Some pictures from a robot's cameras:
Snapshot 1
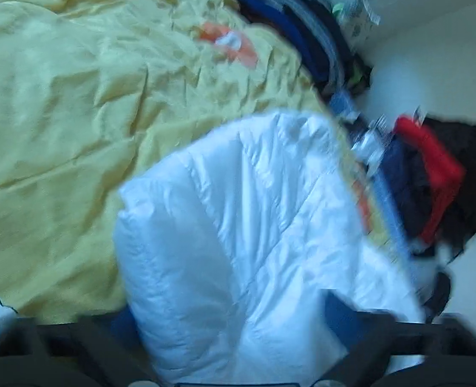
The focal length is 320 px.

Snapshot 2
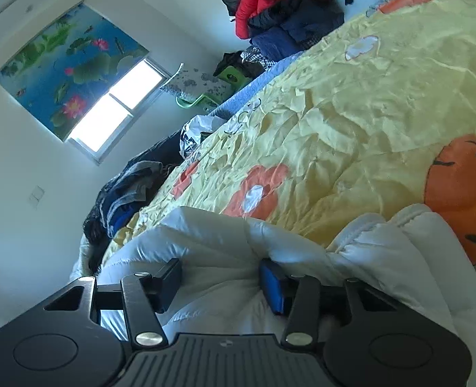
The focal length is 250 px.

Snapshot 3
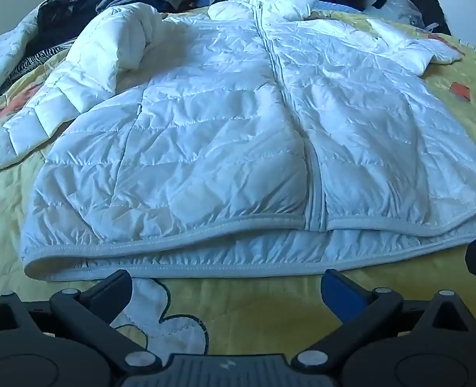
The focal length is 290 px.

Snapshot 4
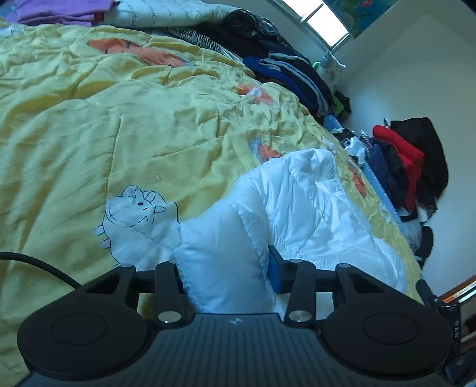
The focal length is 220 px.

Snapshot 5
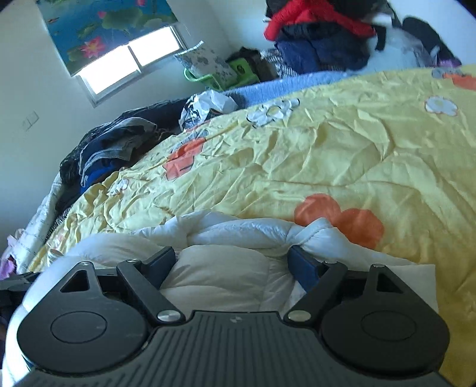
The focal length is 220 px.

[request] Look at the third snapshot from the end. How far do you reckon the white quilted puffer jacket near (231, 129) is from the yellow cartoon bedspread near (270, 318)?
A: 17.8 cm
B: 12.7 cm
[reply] A
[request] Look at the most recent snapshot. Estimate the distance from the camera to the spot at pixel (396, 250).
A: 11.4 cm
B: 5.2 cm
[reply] A
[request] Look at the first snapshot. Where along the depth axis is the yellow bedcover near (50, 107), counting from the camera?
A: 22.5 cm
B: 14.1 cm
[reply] B
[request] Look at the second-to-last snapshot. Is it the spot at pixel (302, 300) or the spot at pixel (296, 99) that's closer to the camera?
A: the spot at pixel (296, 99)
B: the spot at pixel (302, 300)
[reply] B
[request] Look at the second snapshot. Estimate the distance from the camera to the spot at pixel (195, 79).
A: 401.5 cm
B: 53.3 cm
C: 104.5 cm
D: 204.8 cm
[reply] D
